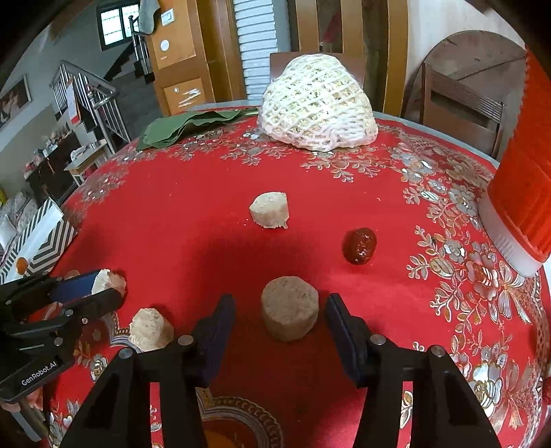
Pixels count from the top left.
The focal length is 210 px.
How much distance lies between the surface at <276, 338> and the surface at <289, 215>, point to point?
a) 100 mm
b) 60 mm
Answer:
a) 100 mm
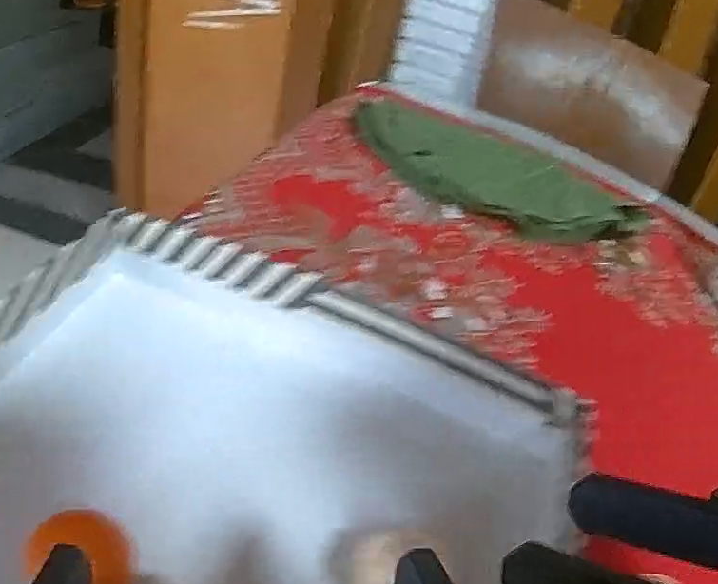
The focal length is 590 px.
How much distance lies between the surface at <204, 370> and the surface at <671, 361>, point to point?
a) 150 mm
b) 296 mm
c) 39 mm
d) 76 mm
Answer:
b) 296 mm
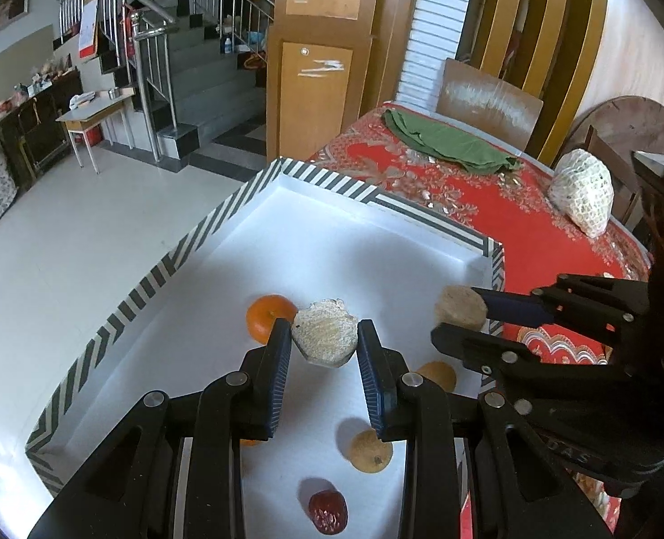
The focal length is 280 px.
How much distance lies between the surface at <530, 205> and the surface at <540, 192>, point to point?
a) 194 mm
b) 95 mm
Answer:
b) 95 mm
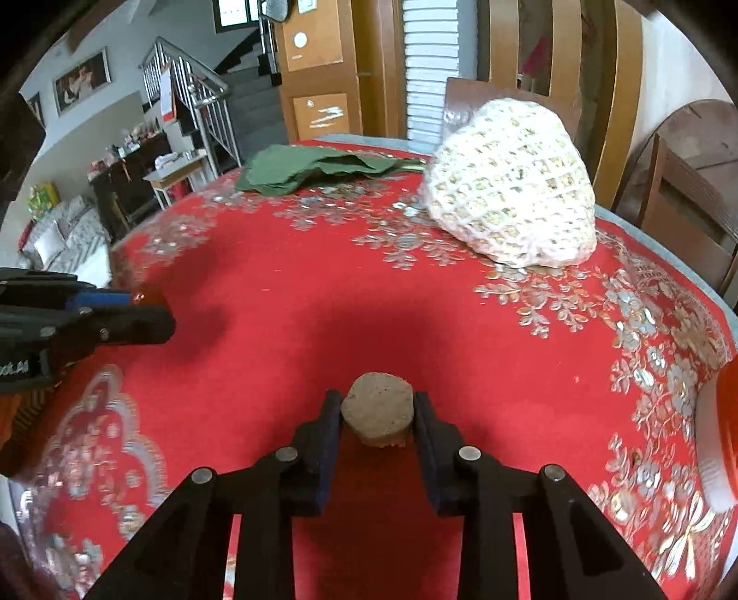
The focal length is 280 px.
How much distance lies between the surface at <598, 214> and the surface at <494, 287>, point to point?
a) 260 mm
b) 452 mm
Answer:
a) 260 mm
